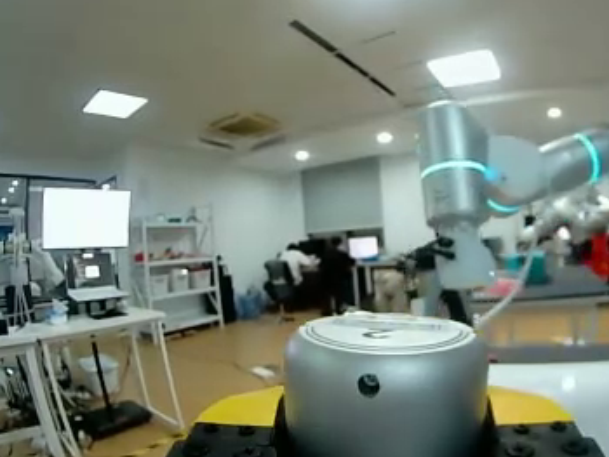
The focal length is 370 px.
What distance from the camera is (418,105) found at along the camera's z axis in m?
3.952

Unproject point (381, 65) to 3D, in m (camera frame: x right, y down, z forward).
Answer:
(0.638, -1.478, 3.041)

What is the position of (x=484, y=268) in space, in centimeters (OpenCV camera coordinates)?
(23.6, 5.4, 44.5)

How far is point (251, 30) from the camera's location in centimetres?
244.4

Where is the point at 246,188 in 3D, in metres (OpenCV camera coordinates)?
(-0.914, -0.609, 5.660)

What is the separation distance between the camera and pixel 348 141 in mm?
4993

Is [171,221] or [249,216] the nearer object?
[171,221]

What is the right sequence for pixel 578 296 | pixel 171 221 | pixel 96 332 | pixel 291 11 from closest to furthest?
pixel 578 296 < pixel 96 332 < pixel 291 11 < pixel 171 221

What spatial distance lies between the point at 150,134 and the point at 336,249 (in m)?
3.022

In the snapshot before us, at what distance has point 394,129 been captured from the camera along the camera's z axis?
4583 millimetres

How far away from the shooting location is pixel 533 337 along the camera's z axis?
2573 mm

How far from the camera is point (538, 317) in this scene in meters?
3.133

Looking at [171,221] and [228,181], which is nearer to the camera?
[171,221]

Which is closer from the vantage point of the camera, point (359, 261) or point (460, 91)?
point (460, 91)

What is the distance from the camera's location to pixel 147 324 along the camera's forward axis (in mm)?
1828

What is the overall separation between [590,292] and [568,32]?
222.3 cm

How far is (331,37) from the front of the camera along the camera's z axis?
2.598 meters

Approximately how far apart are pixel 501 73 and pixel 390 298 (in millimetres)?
2654

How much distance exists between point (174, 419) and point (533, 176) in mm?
2430

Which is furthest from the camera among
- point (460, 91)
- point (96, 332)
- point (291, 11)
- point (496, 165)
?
point (460, 91)

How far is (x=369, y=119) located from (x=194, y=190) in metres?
2.650

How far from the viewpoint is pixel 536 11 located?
193.4cm

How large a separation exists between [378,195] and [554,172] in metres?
4.797
